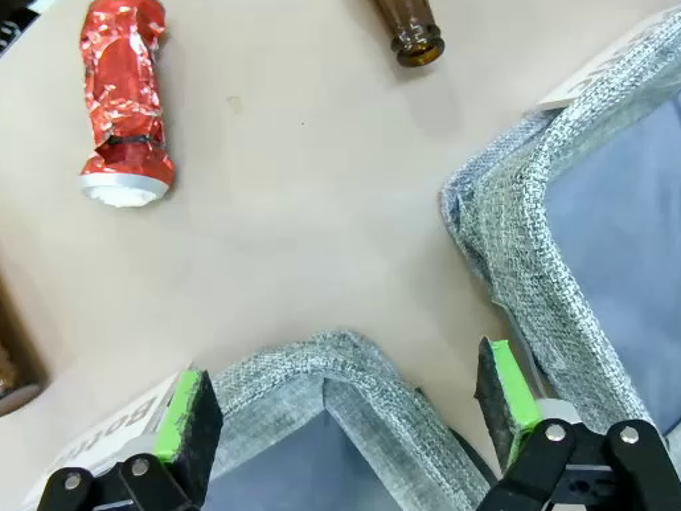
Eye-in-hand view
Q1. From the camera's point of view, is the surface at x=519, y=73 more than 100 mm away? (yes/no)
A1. Yes.

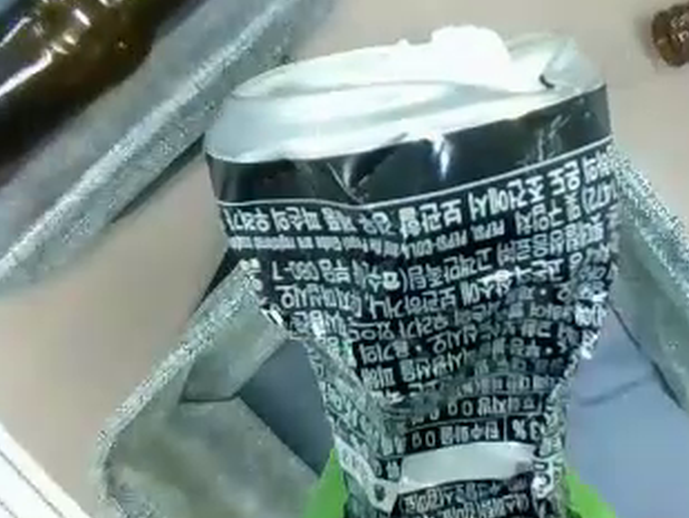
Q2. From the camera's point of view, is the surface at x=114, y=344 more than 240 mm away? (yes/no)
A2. Yes.

